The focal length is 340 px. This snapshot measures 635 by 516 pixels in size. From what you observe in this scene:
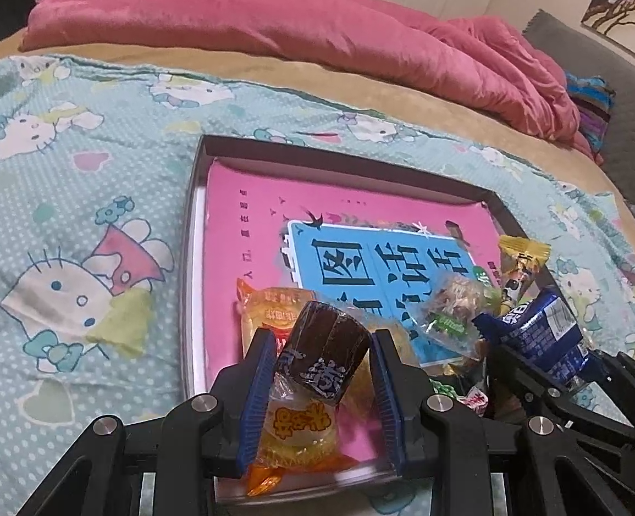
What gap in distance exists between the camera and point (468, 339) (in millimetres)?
181

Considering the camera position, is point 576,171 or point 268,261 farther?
point 576,171

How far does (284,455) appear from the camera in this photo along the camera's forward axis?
4.56 inches

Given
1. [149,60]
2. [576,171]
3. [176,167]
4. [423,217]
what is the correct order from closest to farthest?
1. [176,167]
2. [423,217]
3. [149,60]
4. [576,171]

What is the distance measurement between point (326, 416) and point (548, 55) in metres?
2.22

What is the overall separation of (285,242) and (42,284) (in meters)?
0.16

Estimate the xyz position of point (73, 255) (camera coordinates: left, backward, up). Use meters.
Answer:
(0.147, -0.166, 0.001)

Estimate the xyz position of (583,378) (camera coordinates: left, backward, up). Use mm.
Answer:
(-168, -157, -78)

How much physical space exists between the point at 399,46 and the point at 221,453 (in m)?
0.69

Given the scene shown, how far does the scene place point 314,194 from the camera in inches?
10.51

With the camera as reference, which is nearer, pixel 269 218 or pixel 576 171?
pixel 269 218

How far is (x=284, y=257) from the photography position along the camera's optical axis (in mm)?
216

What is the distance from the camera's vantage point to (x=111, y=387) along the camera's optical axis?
0.426 feet

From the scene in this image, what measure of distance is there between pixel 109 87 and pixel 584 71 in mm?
2034

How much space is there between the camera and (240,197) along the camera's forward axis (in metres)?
0.23

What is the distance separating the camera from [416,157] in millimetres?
388

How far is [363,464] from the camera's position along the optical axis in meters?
0.13

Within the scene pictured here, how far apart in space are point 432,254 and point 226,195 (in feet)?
0.55

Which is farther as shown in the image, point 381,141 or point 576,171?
point 576,171

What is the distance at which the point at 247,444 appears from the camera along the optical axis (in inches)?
2.80

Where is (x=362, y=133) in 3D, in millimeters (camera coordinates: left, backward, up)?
(-53, -384, 149)

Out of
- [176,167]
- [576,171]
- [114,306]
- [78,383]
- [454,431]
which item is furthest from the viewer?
[576,171]

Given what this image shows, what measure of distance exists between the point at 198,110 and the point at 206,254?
0.616ft
